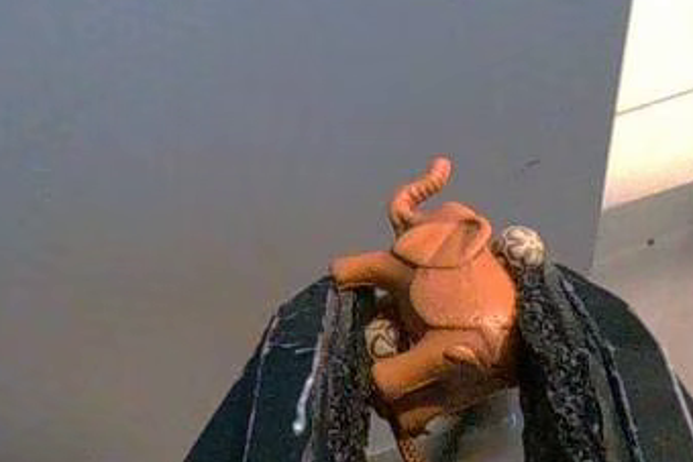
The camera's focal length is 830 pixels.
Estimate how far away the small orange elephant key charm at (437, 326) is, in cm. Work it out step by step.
Physical size ≈ 2.6 cm
Edge pixels: (353, 256), (507, 386)
Size in pixels = √((507 − 353)² + (386 − 256)²) = 202 px
Depth = focal length × physical size ÷ size in pixels = 830 × 2.6 ÷ 202 = 10.7 cm
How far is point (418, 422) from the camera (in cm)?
10.7
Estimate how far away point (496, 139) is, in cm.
35.5
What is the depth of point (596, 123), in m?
0.36
